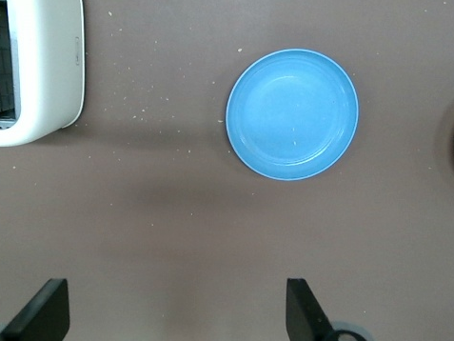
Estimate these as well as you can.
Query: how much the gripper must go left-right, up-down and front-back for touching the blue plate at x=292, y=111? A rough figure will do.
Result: 0.15 meters right, 0.08 meters up, 0.41 meters forward
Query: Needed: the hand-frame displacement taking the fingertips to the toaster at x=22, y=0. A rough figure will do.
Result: 0.18 meters left, 0.19 meters up, 0.23 meters forward
